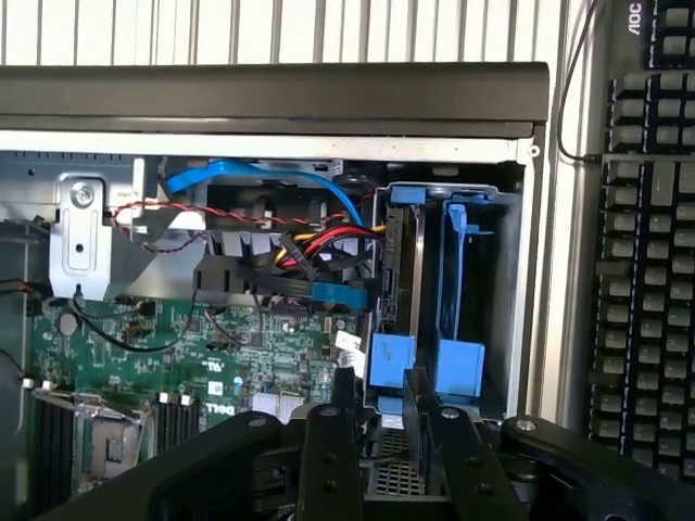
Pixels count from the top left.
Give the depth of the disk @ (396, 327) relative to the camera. ~8.7 in
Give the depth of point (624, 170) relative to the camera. ~12.1 in
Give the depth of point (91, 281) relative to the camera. ~11.9 in
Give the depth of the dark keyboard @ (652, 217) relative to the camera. ~12.0 in
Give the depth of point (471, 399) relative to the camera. ~8.2 in
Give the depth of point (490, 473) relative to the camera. ~3.1 in
